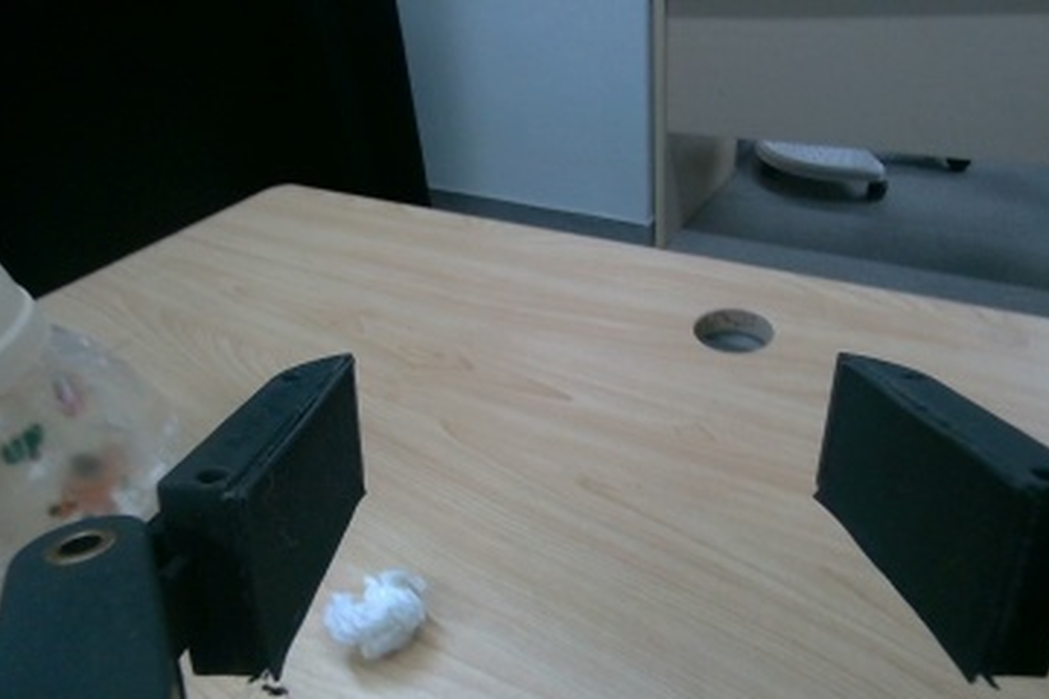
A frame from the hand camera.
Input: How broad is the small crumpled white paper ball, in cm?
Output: I'd put it at 4.0 centimetres.
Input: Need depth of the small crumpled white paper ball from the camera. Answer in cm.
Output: Maybe 24.4 centimetres.
